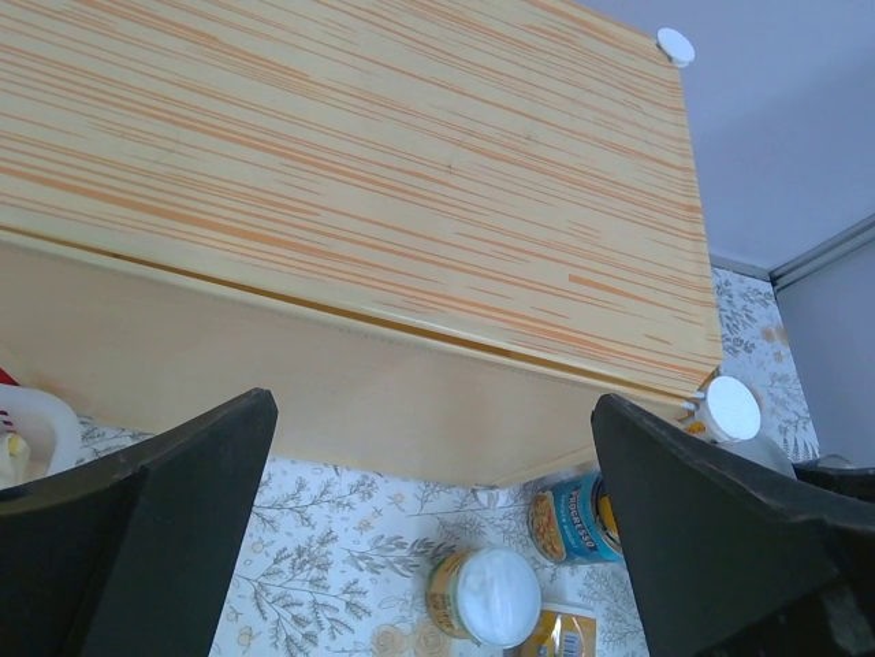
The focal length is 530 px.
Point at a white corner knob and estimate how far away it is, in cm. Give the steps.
Pixel: (673, 41)
Edges: (661, 29), (689, 62)
Apparent size = sqrt((689 - 661)^2 + (62 - 29)^2) = 43 px
Actual size: about 3.5 cm
Depth = focal length * actual size / apparent size = 530 * 3.5 / 43 = 43.1 cm
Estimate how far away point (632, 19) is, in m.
0.523
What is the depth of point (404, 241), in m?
0.259
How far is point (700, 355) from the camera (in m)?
0.296
